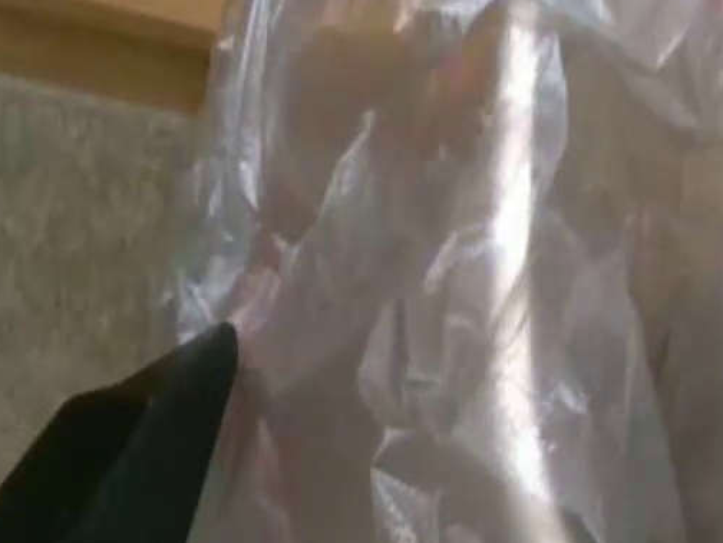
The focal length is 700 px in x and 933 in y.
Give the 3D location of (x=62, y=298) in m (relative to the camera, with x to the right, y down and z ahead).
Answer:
(-0.155, 0.011, 0.386)

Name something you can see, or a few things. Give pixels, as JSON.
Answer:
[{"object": "bag", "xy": [555, 247]}]

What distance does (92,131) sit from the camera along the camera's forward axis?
1.377 ft

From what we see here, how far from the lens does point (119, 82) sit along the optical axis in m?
0.418

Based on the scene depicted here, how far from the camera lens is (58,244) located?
1.296 ft

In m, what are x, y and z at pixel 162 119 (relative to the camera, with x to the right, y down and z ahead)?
(-0.114, -0.065, 0.430)

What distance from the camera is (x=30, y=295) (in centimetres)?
38.3

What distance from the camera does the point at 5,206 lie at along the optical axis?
39.5 cm

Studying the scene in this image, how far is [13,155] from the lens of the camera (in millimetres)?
404

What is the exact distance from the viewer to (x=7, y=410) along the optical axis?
0.362 metres

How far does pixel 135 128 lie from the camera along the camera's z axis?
1.396 feet
